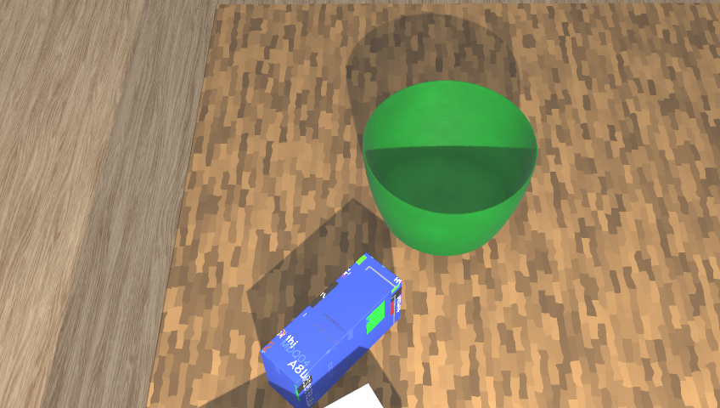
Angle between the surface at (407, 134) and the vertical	13 deg
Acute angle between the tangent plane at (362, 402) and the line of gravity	90 deg
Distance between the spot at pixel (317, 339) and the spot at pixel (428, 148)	343 mm
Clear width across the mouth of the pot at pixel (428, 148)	197 mm
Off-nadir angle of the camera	36 deg
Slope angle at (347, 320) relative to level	0 deg
